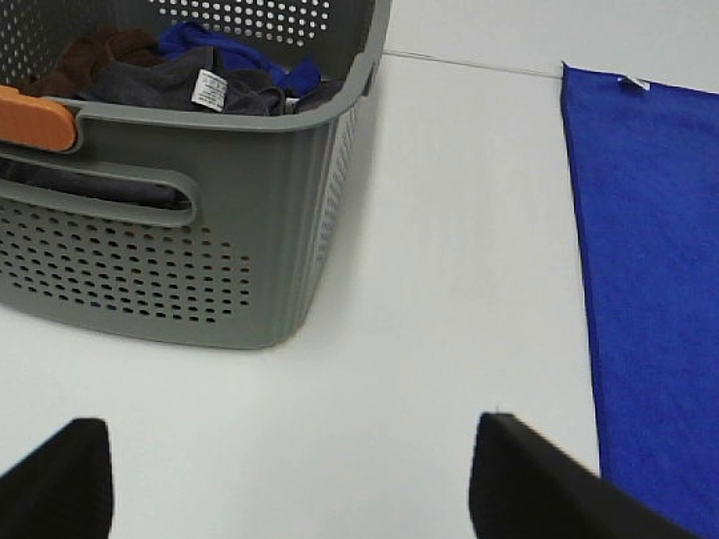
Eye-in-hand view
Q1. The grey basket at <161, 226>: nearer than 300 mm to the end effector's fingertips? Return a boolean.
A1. True

